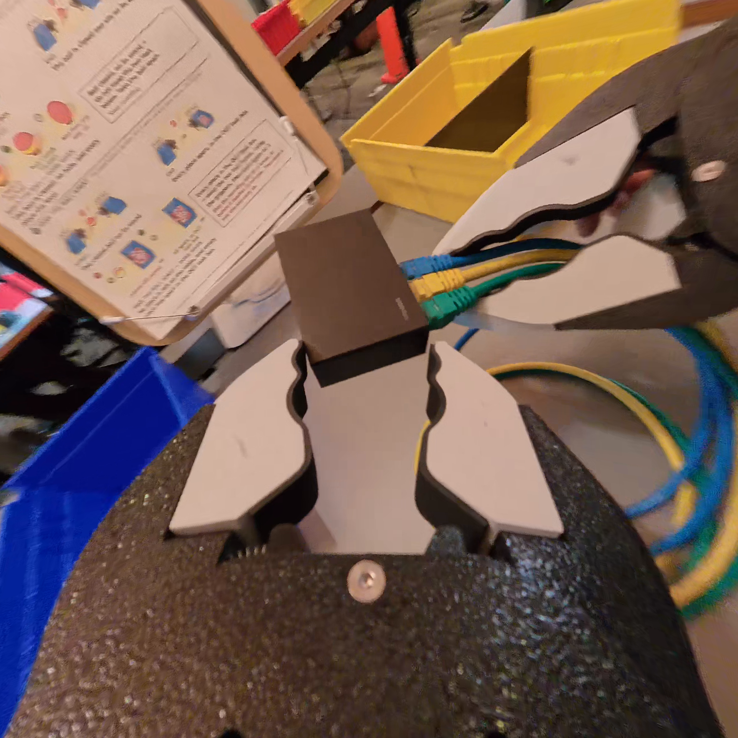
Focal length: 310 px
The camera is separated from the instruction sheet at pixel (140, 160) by 324 mm.
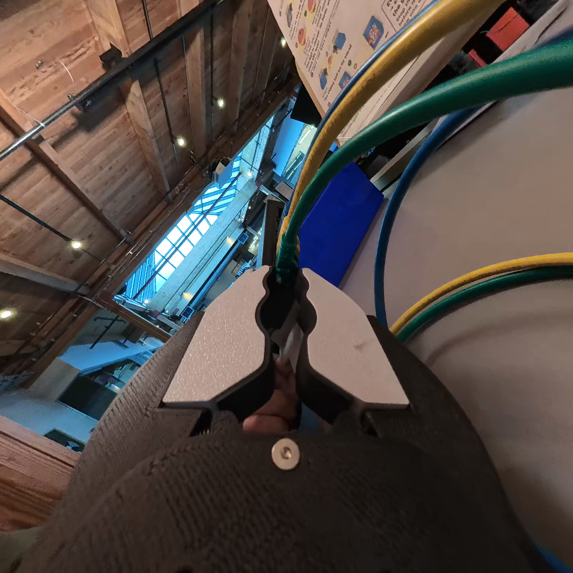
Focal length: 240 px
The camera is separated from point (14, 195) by 2675 mm.
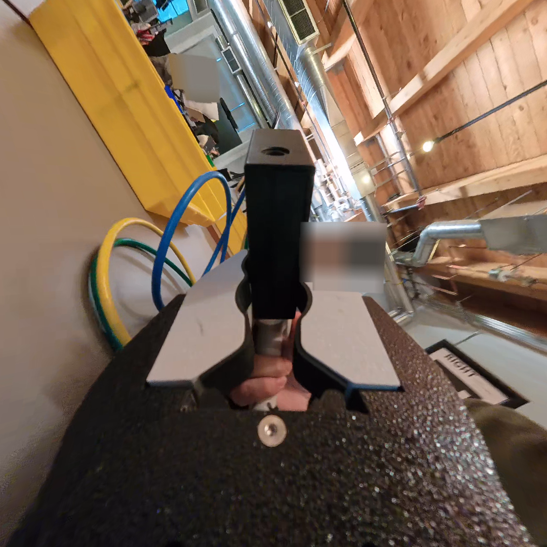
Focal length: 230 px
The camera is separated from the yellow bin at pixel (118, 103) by 288 mm.
